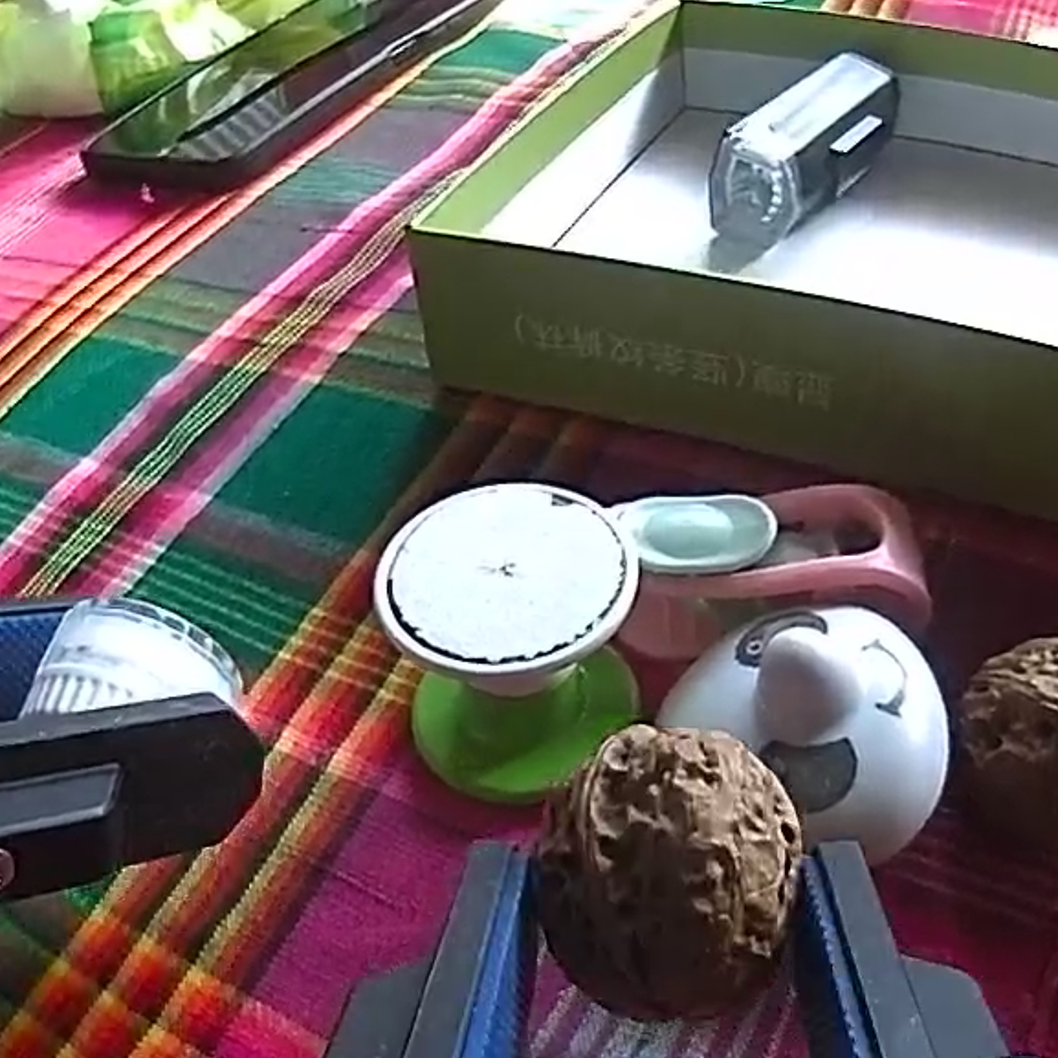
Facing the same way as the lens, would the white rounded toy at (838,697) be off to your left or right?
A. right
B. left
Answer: A. right
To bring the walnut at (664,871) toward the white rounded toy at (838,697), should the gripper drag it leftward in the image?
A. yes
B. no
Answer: B. no
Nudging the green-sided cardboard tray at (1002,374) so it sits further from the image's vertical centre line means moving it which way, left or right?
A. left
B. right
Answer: B. right
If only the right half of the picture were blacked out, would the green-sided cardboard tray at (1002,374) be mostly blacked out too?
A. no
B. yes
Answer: B. yes
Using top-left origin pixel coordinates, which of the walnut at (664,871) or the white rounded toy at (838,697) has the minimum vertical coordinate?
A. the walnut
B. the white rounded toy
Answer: B. the white rounded toy
